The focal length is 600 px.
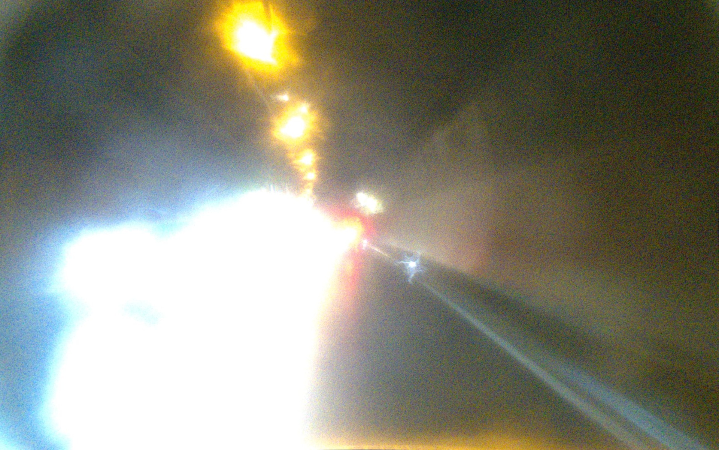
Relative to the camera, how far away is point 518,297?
11.9 m

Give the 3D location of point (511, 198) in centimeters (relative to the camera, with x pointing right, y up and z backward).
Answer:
(344, 50, -1426)

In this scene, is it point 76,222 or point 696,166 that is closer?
point 696,166

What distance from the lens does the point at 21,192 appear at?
1222 cm

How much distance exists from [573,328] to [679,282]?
2140 mm

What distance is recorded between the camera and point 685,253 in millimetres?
6665

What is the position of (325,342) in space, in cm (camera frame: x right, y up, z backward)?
(-54, -156, -816)

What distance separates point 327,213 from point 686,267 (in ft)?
75.0

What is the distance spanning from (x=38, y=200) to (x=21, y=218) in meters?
0.63

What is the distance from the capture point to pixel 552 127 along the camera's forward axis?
10.8 m

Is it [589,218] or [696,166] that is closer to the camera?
[696,166]

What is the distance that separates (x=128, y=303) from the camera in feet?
39.6

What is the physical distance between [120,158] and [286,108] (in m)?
4.96

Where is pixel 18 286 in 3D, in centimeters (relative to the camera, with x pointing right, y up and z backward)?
(-686, -123, -1197)

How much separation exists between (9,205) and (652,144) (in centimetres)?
1150

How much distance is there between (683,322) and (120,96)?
46.1 ft

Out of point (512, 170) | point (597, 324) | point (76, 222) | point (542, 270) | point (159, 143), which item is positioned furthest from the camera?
point (159, 143)

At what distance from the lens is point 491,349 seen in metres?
8.06

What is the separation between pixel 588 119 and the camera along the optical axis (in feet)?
30.1

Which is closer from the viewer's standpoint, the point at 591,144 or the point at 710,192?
the point at 710,192

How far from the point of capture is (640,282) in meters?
7.66

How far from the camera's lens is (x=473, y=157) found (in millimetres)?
17407

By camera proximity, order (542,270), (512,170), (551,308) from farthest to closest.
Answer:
1. (512,170)
2. (542,270)
3. (551,308)
